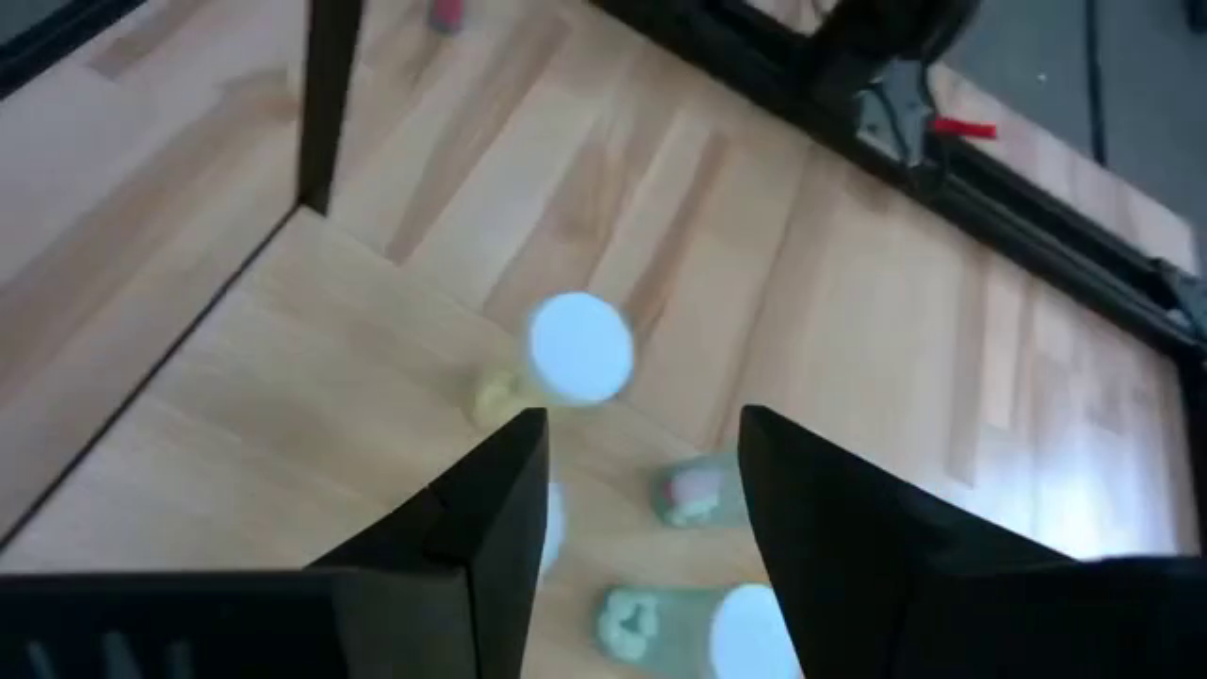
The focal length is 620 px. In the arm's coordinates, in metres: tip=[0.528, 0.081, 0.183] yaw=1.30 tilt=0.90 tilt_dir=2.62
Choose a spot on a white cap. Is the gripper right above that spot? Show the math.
White cap: pixel (751, 653)
Where the gripper would land: (493, 571)
Error right in the picture: about 0.076 m
Error up in the picture: about -0.032 m
Picture right, in the arm's axes = (cos(yaw), sin(yaw)) = (cos(1.30), sin(1.30)) = (0.267, 0.964)
Picture up, in the arm's axes = (-sin(yaw), cos(yaw)) = (-0.964, 0.267)
Move = error right * picture right + error up * picture up = 0.076 * (0.267, 0.964) + (-0.032) * (-0.964, 0.267) = (0.051, 0.065) m
Target = tip + move = (0.528, 0.081) + (0.051, 0.065) = (0.579, 0.146) m
Distance to move = sqrt(0.051^2 + 0.065^2) = 0.083 m
Lined up (within 0.02 m)? 0.083 >= 0.02, so no
